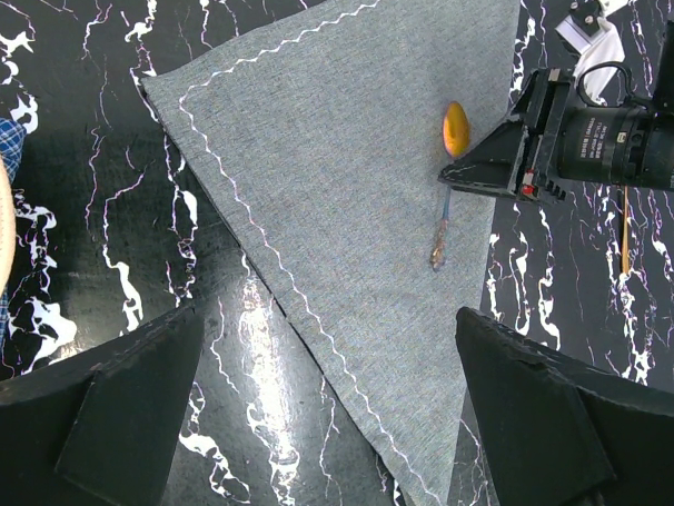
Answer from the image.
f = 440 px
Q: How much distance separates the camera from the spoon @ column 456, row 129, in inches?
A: 17.2 in.
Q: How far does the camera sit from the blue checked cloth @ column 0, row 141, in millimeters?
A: 217 mm.
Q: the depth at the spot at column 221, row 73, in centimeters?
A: 35.2 cm.
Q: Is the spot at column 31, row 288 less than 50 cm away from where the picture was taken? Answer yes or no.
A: Yes.
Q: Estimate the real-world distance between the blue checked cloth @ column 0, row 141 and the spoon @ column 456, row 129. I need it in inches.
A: 14.5 in.
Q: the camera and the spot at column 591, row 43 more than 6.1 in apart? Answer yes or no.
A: Yes.
